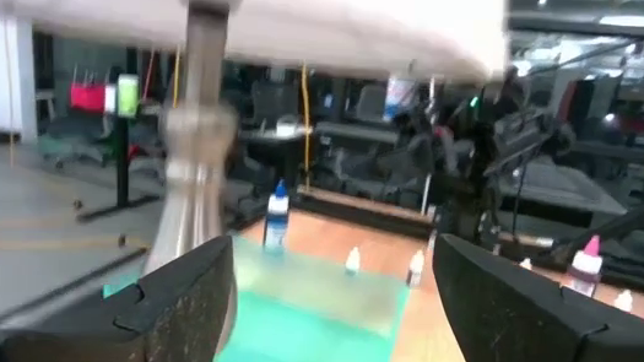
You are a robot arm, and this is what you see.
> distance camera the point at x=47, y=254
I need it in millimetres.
2103
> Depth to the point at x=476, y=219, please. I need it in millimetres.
727
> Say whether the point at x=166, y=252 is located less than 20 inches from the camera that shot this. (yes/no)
Yes
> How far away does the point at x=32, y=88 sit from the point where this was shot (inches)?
141.1
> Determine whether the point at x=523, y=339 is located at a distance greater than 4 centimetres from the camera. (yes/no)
Yes
